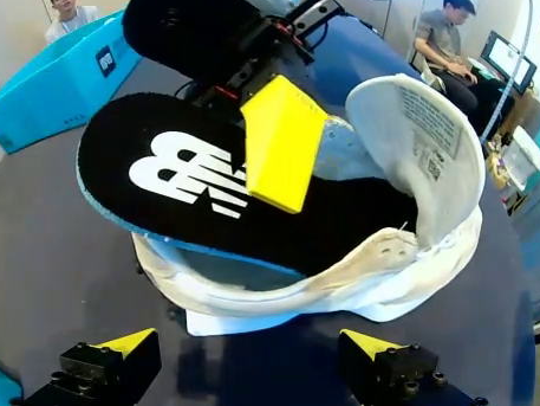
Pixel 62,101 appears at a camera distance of twenty-eight centimetres.
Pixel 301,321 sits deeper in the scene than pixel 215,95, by four centimetres.
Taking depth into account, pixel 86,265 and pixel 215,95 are twenty-one centimetres apart.
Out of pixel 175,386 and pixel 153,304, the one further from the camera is pixel 153,304.
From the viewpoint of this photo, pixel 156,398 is fourteen centimetres away.
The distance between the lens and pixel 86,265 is twenty centimetres.
